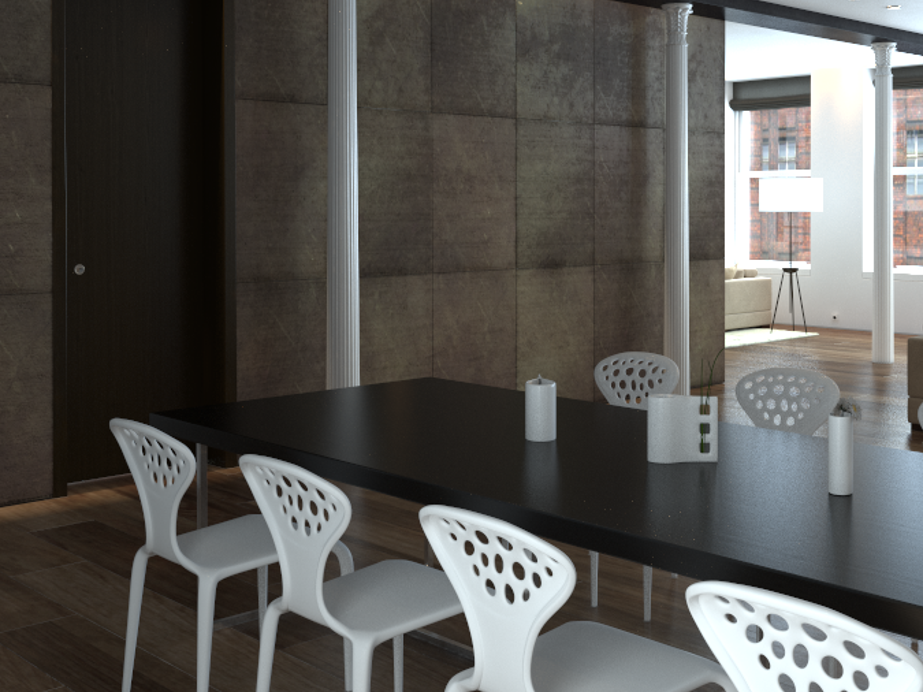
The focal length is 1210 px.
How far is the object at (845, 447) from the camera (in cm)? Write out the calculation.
Opposite edges: (846, 397), (836, 495)
Real span ≈ 23.8 cm
Apparent span = √((846 - 836)² + (495 - 397)²) = 99 px
Distance = focal length × real span / apparent span = 1210 × 23.8 / 99 = 290.9 cm
